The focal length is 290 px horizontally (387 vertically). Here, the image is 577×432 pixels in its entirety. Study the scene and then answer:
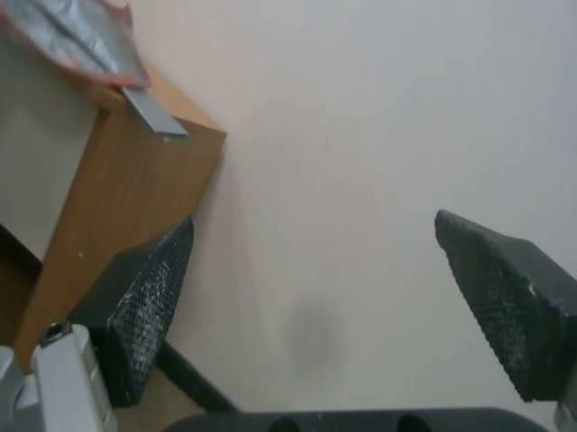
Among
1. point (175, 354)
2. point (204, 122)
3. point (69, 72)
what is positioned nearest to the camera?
point (69, 72)

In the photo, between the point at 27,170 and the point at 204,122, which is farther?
the point at 204,122

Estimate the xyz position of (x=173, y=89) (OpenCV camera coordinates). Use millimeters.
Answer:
(-226, -184, 570)

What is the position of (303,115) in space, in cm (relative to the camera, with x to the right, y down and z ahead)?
(3.1, -15.2, 59.8)

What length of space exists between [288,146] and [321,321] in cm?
29.4

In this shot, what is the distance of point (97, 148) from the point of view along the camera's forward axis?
0.304m

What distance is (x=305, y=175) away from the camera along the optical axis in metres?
0.611

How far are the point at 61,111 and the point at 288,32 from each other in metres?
0.417

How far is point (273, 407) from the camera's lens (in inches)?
26.68

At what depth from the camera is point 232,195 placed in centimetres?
63.6

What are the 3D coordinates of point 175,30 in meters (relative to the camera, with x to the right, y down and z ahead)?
(-0.237, -0.289, 0.608)

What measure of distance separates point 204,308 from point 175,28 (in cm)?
46.4

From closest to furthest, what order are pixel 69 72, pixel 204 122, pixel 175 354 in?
1. pixel 69 72
2. pixel 204 122
3. pixel 175 354

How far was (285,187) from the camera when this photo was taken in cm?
62.0

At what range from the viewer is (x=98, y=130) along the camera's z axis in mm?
301

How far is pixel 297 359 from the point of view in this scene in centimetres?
66.1

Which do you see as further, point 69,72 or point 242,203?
point 242,203

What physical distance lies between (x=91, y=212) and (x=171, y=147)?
0.437ft

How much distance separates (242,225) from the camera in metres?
0.641

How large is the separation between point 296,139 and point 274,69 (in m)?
0.115

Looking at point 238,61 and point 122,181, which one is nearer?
point 122,181

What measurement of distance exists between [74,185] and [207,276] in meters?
0.383

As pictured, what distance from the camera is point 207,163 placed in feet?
1.911
